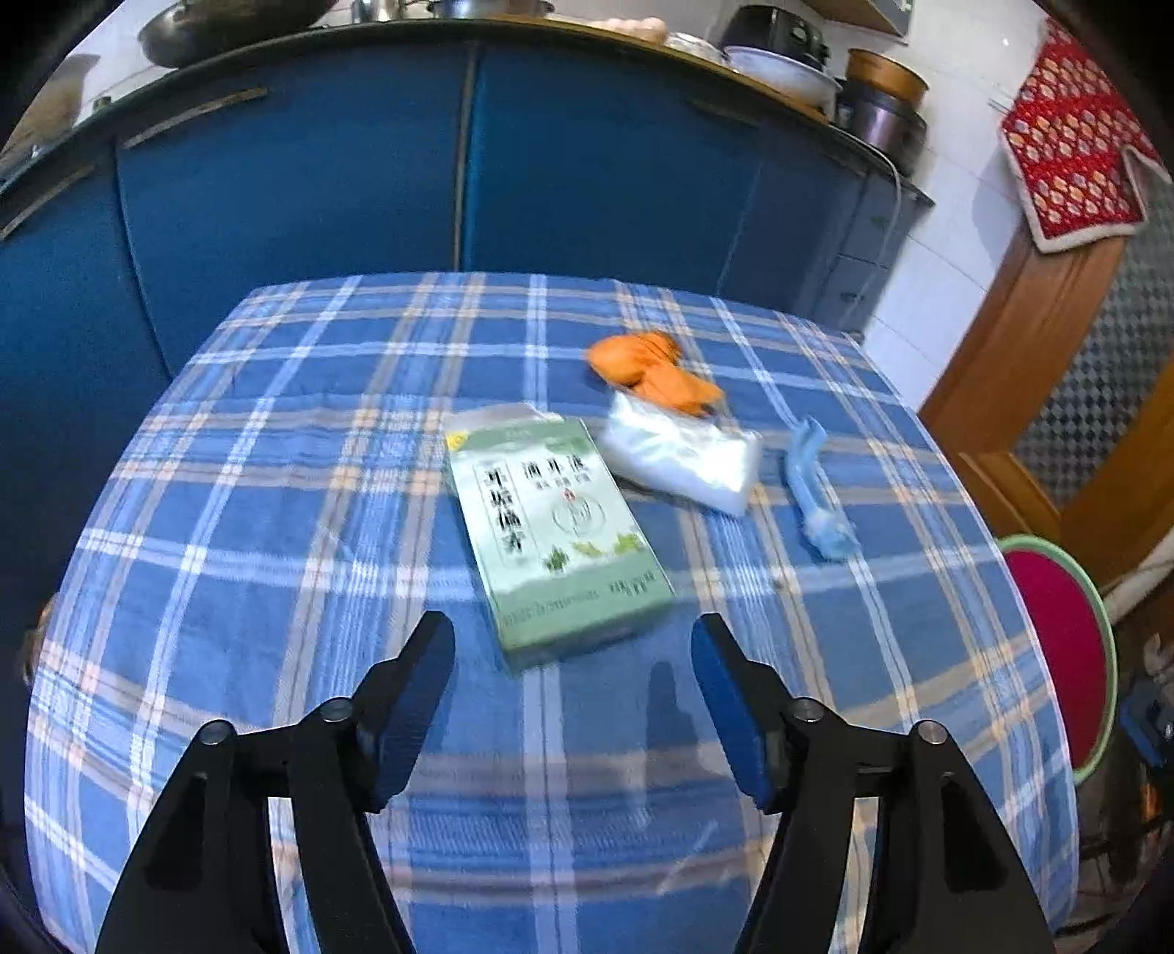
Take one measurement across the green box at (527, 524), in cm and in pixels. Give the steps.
True size ≈ 5.4 cm
Endpoints: (470, 543), (622, 494)
Size in pixels = √((622 − 470)² + (543 − 494)²) = 160 px
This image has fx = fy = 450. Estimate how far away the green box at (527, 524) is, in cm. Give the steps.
Depth = focal length × true size / size in pixels = 450 × 5.4 / 160 = 15.2 cm
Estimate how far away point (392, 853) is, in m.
0.095
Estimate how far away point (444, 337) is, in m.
0.259
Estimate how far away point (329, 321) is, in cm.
26.2
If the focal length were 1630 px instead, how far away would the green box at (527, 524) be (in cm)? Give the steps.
Depth = focal length × true size / size in pixels = 1630 × 5.4 / 160 = 55.0 cm
